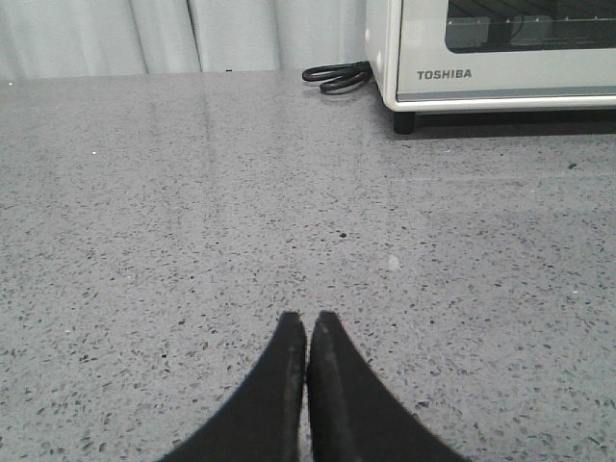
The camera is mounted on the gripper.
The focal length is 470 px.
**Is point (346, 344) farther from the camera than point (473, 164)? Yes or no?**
No

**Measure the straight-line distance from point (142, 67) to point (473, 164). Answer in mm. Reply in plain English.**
Best guess: 469 millimeters.

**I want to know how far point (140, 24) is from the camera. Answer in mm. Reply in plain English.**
It's about 606 millimeters away.

